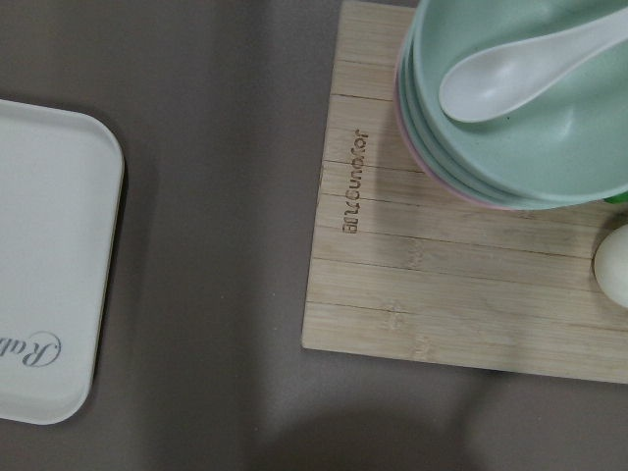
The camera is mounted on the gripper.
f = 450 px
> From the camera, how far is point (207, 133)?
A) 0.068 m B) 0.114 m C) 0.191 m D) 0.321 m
D
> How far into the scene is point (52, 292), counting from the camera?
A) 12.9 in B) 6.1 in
A
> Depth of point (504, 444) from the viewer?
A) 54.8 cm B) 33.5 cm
B
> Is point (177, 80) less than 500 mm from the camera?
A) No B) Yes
B
